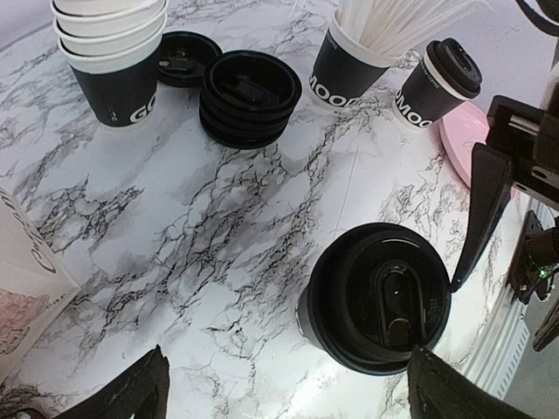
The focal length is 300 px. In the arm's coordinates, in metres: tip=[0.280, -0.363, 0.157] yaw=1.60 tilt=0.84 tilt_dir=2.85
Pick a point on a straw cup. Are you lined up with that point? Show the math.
Straw cup: pixel (358, 57)
Where the gripper would land if lowered straight down: (229, 340)
Offset right in the image: about 0.093 m
Offset up in the image: about 0.249 m
Image right, in the arm's axes = (cos(yaw), sin(yaw)) = (cos(1.60), sin(1.60)) = (-0.029, 1.000)
Image up, in the arm's axes = (-sin(yaw), cos(yaw)) = (-1.000, -0.029)
Move = offset right * image right + offset up * image up = 0.093 * (-0.029, 1.000) + 0.249 * (-1.000, -0.029) = (-0.252, 0.086) m
Target = tip + move = (0.280, -0.363) + (-0.252, 0.086) = (0.028, -0.277) m
Distance to move = sqrt((-0.252)^2 + 0.086^2) = 0.266 m
Lined up (within 0.02 m)? 0.266 >= 0.02, so no
